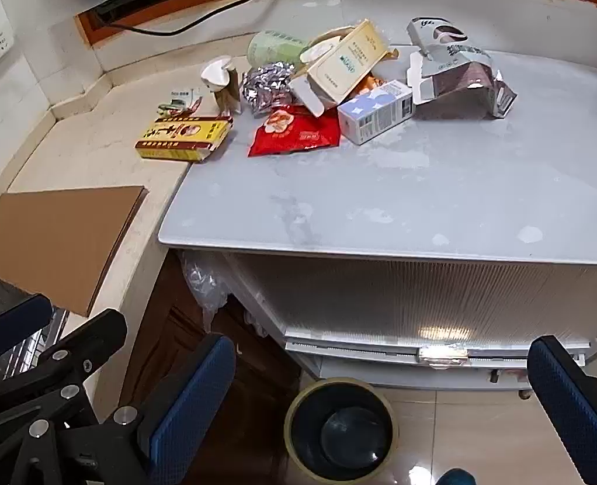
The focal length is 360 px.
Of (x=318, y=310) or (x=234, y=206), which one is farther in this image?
(x=318, y=310)

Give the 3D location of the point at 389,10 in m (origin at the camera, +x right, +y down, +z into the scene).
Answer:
(0.139, -0.411, 0.528)

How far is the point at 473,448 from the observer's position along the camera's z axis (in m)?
0.86

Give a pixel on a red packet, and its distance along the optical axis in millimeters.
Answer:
[295, 131], 454 millimeters

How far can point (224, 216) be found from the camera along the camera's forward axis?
412 millimetres

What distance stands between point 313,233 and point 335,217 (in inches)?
1.15

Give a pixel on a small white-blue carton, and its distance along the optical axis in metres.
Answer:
(376, 112), 0.411 metres

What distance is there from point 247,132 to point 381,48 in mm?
225

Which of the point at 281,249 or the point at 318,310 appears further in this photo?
the point at 318,310

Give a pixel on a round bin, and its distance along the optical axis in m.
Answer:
(341, 430), 0.934 m

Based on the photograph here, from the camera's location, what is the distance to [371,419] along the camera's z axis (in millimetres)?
934

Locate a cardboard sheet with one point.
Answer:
(58, 238)

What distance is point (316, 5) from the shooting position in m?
0.55

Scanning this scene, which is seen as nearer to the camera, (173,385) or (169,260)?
(173,385)

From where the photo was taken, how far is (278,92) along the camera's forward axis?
48.0cm

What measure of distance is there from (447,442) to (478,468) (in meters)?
0.13

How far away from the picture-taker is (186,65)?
28.45 inches

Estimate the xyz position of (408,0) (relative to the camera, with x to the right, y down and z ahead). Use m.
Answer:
(0.165, -0.421, 0.500)

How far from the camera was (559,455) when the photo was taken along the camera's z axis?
0.75 metres

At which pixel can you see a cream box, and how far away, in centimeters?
(347,65), 42.8 centimeters

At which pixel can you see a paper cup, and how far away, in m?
[221, 83], 0.462 m

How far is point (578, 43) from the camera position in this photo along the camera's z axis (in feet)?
1.45

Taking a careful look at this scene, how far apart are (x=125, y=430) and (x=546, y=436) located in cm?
121.1
